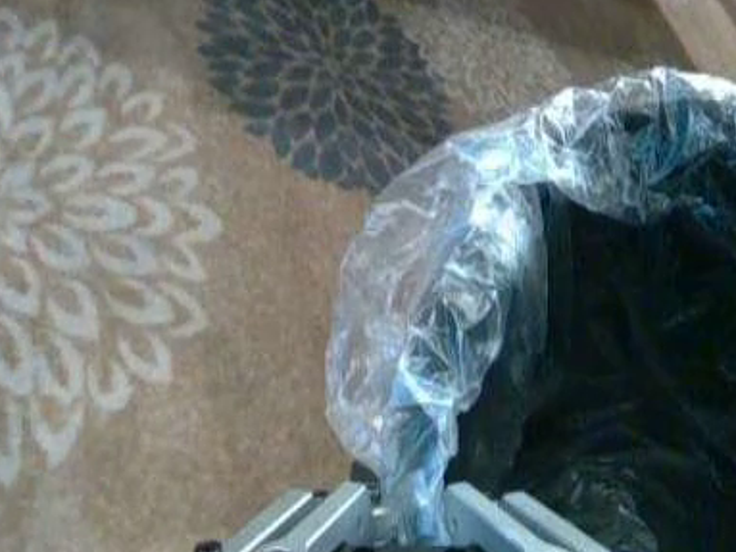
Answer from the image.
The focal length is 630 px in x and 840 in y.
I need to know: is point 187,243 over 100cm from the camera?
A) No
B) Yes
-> A
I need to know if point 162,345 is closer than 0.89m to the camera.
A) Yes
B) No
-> A
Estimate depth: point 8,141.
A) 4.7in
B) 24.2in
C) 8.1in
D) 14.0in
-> B
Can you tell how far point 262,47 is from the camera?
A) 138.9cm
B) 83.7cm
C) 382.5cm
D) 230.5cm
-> B
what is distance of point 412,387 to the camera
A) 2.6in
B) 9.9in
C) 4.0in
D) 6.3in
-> D
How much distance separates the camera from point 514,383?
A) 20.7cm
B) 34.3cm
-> A
